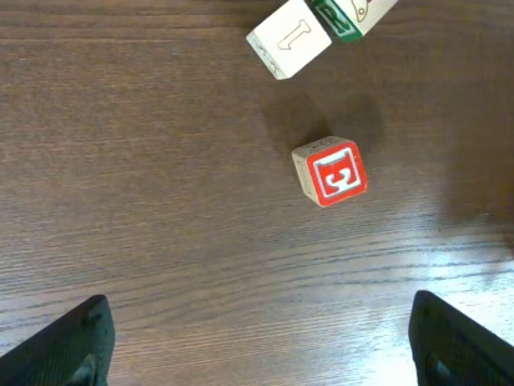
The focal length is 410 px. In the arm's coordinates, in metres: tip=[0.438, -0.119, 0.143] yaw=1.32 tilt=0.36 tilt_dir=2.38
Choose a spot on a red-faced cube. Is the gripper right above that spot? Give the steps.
Red-faced cube: pixel (328, 163)
Going straight down, the gripper lands at: (216, 190)
Gap right in the image ≈ 0.059 m
Gap up in the image ≈ 0.020 m
Image right, in the arm's axes = (cos(yaw), sin(yaw)) = (cos(1.32), sin(1.32)) = (0.248, 0.969)
Image up, in the arm's axes = (-sin(yaw), cos(yaw)) = (-0.969, 0.248)
Move = gap right × image right + gap up × image up = 0.059 × (0.248, 0.969) + 0.020 × (-0.969, 0.248) = (-0.005, 0.062) m
New position = tip + move = (0.438, -0.119) + (-0.005, 0.062) = (0.433, -0.057) m
Length of the move = √((-0.005)² + 0.062²) = 0.062 m
Lined up (within 0.02 m)? 0.062 ≥ 0.02, so no
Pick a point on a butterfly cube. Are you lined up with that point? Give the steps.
Butterfly cube: pixel (356, 0)
Going straight down, the gripper lands at: (216, 190)
Gap right in the image ≈ 0.070 m
Gap up in the image ≈ 0.105 m
Image right, in the arm's axes = (cos(yaw), sin(yaw)) = (cos(1.32), sin(1.32)) = (0.248, 0.969)
Image up, in the arm's axes = (-sin(yaw), cos(yaw)) = (-0.969, 0.248)
Move = gap right × image right + gap up × image up = 0.070 × (0.248, 0.969) + 0.105 × (-0.969, 0.248) = (-0.084, 0.094) m
New position = tip + move = (0.438, -0.119) + (-0.084, 0.094) = (0.354, -0.025) m
Length of the move = √((-0.084)² + 0.094²) = 0.126 m
Lined up (within 0.02 m)? 0.126 ≥ 0.02, so no
